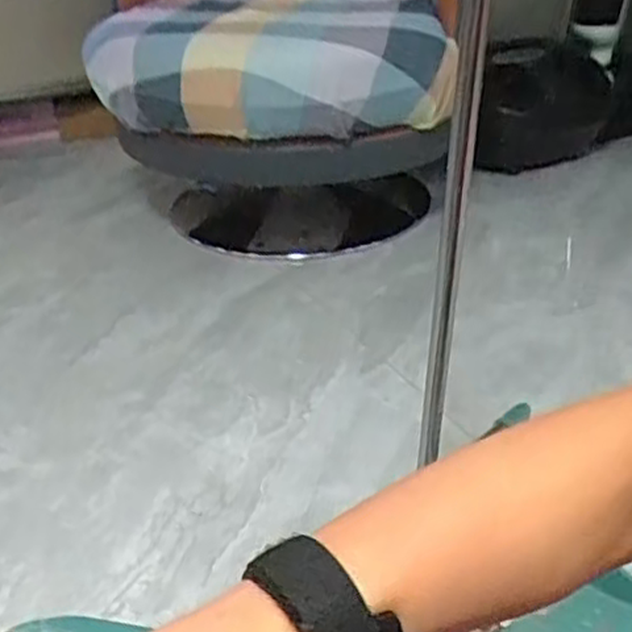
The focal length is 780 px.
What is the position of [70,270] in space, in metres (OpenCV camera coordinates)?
(-0.503, -0.093, 1.588)

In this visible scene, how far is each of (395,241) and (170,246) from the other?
1.510 ft

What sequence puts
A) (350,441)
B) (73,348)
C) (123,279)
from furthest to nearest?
1. (123,279)
2. (73,348)
3. (350,441)

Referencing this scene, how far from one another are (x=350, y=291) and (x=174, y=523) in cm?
67.2

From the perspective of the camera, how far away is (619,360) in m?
1.24

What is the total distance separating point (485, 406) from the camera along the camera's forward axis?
1.11 metres

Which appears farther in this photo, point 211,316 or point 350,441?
point 211,316

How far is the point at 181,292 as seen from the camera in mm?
1429

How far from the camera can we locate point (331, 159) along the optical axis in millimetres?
1398

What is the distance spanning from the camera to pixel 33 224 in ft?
6.17

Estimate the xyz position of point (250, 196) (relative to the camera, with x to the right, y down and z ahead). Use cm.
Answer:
(-12.4, -22.5, 148.4)

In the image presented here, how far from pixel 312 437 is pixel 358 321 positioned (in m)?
0.29

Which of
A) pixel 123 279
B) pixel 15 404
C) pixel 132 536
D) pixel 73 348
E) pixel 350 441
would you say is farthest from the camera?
pixel 123 279

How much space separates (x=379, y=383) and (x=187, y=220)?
2.158 feet

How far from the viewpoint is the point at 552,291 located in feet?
4.57

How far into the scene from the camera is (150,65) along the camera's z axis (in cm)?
132.9

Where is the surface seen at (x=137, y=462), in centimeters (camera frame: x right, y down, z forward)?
(-24.1, 19.8, 104.1)

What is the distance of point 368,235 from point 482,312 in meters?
0.35

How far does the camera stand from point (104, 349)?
128.9 cm

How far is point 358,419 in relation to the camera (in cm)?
107.7

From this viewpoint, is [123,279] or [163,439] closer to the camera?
[163,439]

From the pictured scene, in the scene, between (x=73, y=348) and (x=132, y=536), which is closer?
(x=132, y=536)

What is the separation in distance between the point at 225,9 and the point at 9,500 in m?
1.07
